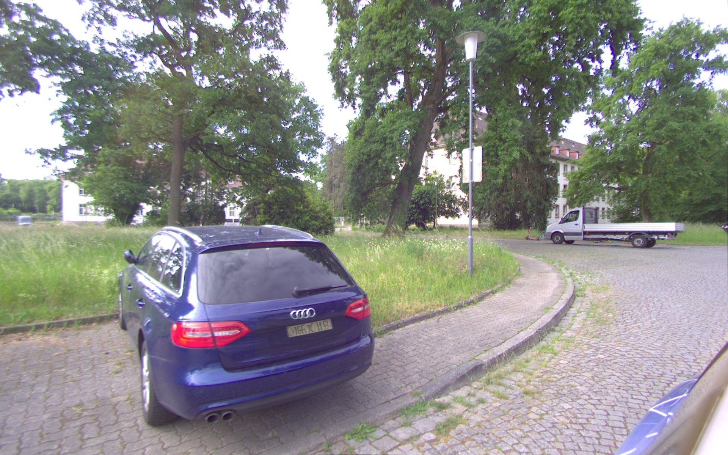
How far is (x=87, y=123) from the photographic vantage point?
721 inches

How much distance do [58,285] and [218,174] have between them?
2261 cm

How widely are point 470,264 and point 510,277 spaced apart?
128 cm

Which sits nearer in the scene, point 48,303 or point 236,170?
point 48,303

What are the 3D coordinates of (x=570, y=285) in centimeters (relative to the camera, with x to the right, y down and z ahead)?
(470, 133, 839)

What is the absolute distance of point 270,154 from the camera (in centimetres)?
2379

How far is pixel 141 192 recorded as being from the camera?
40.7 meters

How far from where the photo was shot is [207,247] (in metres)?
2.83

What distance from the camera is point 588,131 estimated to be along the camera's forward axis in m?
43.7

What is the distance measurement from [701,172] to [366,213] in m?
38.6

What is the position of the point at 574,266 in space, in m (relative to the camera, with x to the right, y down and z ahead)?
(7.15, 1.40, 12.50)

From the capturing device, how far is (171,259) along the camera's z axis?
10.5 feet

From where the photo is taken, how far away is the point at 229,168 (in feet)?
81.0

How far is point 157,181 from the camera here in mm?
40642

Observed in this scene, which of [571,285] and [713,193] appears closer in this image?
[571,285]

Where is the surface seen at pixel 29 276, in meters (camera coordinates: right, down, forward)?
(-5.18, 0.81, 5.92)

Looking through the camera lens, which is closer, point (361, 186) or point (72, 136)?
point (72, 136)

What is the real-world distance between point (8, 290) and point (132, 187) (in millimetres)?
39291

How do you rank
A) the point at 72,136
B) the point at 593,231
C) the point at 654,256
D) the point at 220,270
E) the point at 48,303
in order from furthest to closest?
the point at 593,231, the point at 72,136, the point at 654,256, the point at 48,303, the point at 220,270

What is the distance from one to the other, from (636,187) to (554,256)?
33616 millimetres

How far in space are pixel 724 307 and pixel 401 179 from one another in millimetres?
15739

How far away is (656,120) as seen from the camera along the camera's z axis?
1508 inches

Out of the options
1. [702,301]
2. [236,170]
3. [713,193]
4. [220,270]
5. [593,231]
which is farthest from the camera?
[713,193]
